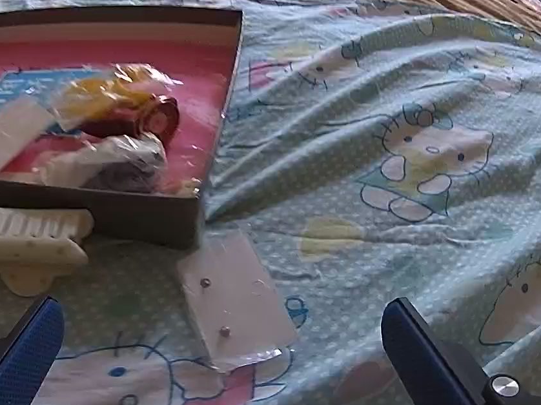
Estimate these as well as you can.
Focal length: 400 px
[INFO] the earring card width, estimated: 4 cm
